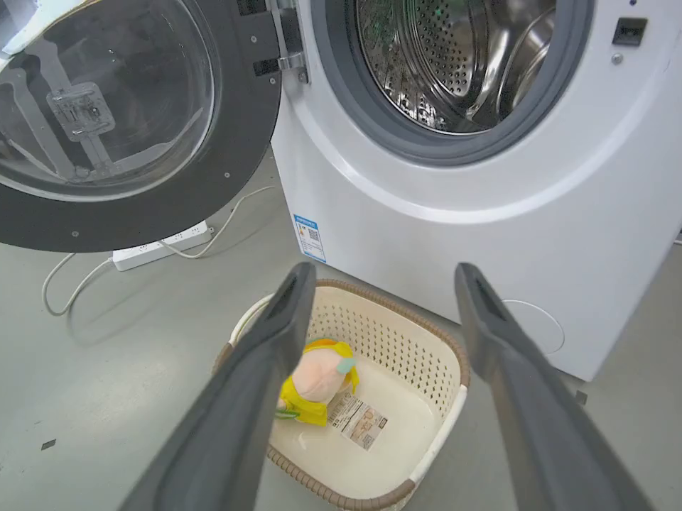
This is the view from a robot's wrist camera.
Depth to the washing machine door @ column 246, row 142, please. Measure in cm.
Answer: 53.7 cm or so.
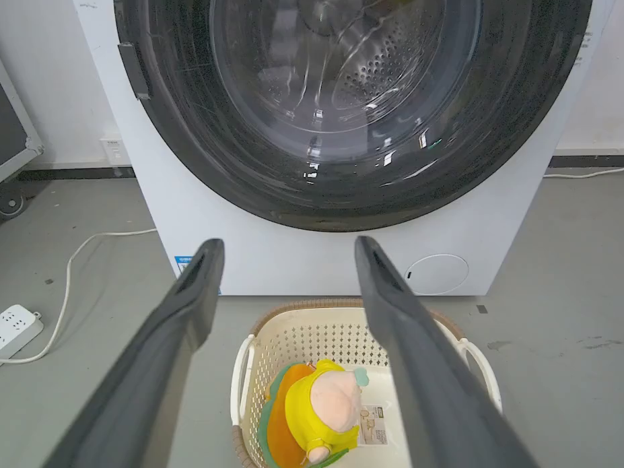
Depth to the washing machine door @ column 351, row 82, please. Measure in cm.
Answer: 44.8 cm or so.
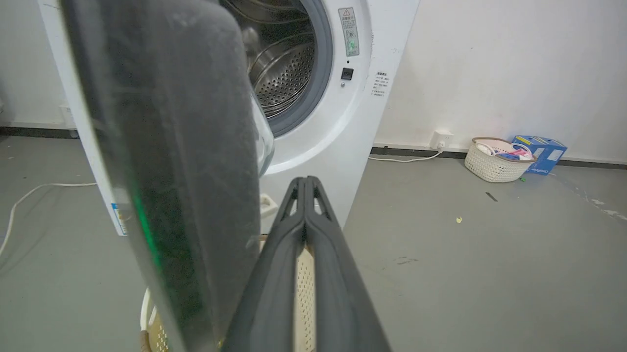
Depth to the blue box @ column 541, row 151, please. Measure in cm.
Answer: 128.0 cm or so.
